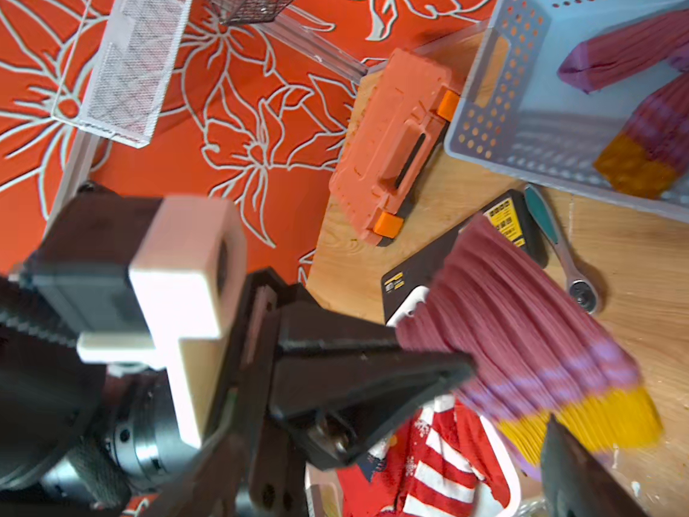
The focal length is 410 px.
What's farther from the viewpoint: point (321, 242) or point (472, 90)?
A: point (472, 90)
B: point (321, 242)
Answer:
B
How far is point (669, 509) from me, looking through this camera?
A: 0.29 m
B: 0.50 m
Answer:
A
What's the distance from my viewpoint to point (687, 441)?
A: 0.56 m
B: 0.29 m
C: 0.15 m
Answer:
B
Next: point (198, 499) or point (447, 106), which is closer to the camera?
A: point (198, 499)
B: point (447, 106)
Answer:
A
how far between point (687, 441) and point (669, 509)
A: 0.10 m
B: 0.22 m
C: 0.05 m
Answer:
C
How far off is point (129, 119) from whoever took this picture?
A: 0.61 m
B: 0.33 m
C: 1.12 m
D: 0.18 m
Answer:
A
